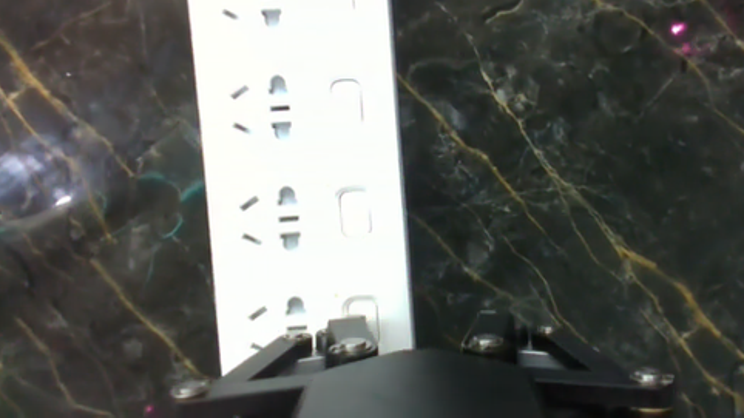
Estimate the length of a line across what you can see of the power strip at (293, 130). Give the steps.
True size ≈ 7.0 cm
Opposite edges: (203, 138), (395, 121)
Size in the image = √((395 − 203)² + (138 − 121)²) = 193 px
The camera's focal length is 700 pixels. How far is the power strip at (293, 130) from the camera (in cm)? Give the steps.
Distance = focal length × true size ÷ size in the image = 700 × 7.0 ÷ 193 = 25.4 cm
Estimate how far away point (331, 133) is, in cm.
25.4
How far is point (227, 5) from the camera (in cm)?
25.0
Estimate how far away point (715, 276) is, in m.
0.285
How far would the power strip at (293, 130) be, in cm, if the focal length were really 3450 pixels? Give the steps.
Distance = focal length × true size ÷ size in the image = 3450 × 7.0 ÷ 193 = 125.1 cm
